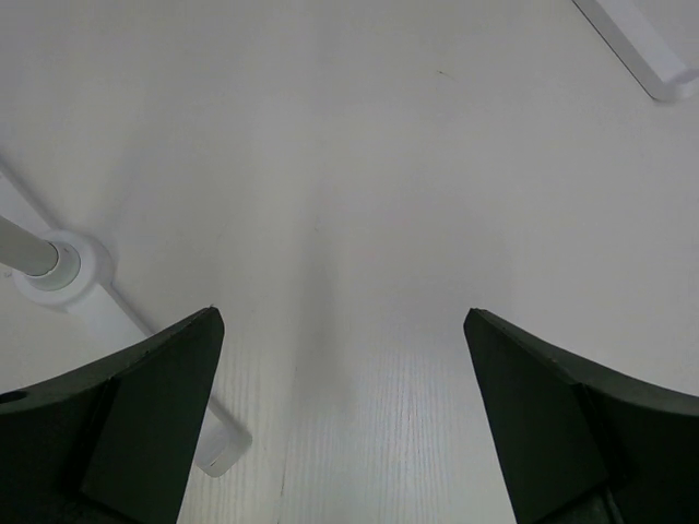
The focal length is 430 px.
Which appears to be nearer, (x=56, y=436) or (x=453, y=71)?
(x=56, y=436)

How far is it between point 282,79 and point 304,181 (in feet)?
0.33

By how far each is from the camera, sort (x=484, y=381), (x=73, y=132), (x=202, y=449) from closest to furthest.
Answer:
(x=484, y=381) < (x=202, y=449) < (x=73, y=132)

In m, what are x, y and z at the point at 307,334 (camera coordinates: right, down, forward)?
(-0.034, 0.053, 0.327)

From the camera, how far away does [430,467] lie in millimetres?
312

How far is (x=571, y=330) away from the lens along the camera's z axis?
0.34m

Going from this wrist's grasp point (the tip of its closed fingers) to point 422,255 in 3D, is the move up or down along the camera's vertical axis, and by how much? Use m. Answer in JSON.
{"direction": "up", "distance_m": 0.027}

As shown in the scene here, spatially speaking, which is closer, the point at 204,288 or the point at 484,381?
the point at 484,381

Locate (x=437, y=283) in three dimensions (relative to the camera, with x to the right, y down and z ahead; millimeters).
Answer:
(70, 14, 344)

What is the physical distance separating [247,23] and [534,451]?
415mm

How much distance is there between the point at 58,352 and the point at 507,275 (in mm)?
350

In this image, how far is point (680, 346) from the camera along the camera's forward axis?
349 millimetres

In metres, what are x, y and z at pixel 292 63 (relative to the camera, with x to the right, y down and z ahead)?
(-0.053, -0.181, 0.380)

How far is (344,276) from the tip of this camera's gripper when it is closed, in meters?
0.19

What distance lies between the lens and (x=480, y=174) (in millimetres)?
370

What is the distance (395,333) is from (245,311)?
0.386 feet

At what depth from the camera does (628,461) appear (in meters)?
0.07

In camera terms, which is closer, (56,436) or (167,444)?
(56,436)

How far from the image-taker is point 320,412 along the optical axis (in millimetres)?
315

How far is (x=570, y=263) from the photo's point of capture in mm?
357

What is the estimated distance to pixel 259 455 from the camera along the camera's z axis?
30.5 cm

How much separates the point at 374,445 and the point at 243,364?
0.376 feet

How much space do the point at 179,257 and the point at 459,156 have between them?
9.79 inches

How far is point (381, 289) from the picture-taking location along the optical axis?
13.37 inches

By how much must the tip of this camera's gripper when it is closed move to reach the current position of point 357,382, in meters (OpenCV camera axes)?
(0.007, 0.069, 0.173)

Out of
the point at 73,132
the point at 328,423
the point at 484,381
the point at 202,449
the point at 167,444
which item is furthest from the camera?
the point at 73,132

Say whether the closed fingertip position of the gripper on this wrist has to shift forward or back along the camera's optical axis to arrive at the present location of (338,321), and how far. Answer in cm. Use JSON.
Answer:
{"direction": "forward", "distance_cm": 18.2}
